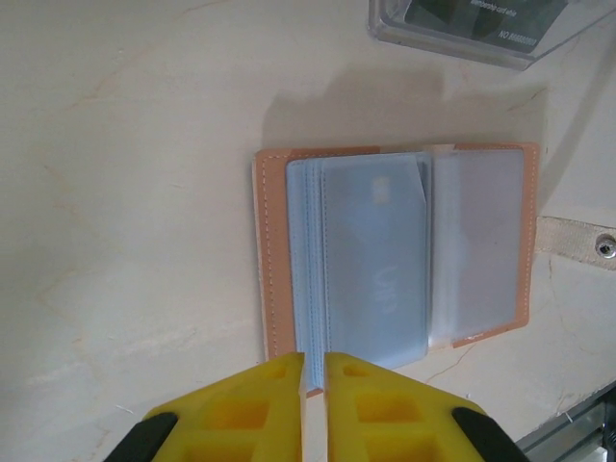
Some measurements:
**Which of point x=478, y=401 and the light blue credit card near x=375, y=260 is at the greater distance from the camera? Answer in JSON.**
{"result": "point x=478, y=401"}

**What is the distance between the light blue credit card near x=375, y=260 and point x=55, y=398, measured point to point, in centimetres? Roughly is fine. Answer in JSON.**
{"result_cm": 12}

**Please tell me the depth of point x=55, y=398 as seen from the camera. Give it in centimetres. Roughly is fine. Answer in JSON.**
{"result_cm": 12}

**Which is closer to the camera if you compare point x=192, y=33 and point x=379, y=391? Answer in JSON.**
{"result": "point x=379, y=391"}

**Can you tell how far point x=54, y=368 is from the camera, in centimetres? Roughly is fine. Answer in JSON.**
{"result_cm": 12}

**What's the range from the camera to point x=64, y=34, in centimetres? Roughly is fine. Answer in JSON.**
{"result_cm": 11}

